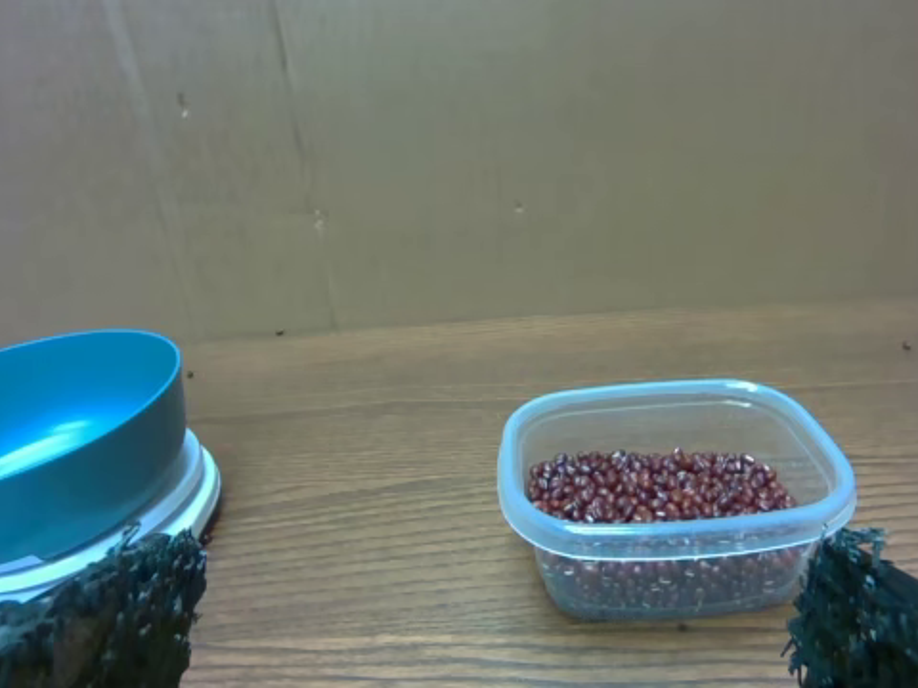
<question>Should a planner that only sees the left half of the picture be able to grasp the blue bowl seen at (43,436)? Return JSON.</question>
<answer>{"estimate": "yes"}</answer>
<question>Is the strip of image to the left of the blue bowl seen at (43,436) wider than the strip to its right? Return JSON.</question>
<answer>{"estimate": "no"}</answer>
